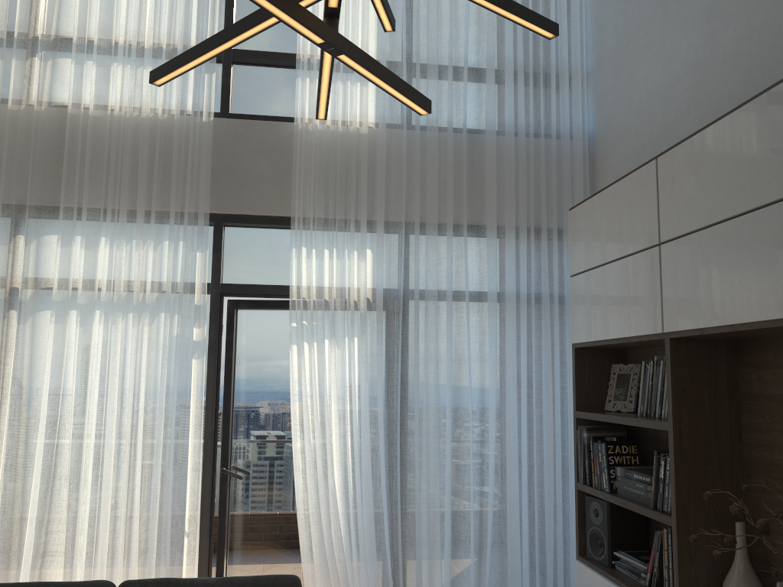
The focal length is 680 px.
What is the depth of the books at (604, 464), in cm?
365.5
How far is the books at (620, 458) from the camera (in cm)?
348.4
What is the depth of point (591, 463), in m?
3.683
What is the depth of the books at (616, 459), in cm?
354.8
